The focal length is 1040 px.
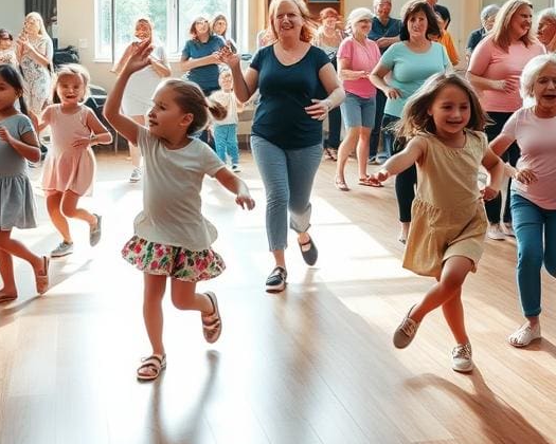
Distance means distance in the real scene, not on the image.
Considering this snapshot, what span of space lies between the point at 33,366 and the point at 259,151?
5.20ft

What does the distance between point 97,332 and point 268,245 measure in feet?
5.21

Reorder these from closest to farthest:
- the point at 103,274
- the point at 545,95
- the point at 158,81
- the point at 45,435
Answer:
the point at 45,435, the point at 545,95, the point at 103,274, the point at 158,81

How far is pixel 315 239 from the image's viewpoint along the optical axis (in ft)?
21.3

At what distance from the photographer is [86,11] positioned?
11673 millimetres

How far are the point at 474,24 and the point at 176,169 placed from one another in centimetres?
928

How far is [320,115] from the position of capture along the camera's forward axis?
4786 millimetres

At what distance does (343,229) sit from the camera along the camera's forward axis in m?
6.81

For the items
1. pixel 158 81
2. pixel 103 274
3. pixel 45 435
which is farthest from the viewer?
pixel 158 81

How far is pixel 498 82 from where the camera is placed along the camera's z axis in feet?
19.2

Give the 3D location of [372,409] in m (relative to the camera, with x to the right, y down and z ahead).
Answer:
(0.32, 0.64, 3.59)

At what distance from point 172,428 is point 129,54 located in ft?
4.90

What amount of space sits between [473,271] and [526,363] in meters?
0.56

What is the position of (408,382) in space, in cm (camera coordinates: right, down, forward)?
(48, 59, 387)

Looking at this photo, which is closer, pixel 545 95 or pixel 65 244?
pixel 545 95

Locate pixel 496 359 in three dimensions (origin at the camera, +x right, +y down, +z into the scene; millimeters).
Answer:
(866, 547, 4140)

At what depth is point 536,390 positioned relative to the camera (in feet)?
12.4

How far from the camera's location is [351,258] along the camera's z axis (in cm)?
596

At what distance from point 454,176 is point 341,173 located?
15.4 ft

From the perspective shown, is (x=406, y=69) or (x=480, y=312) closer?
(x=480, y=312)

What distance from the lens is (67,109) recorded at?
5.74m

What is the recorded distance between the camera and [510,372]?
13.0 feet

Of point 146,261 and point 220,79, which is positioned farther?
point 220,79
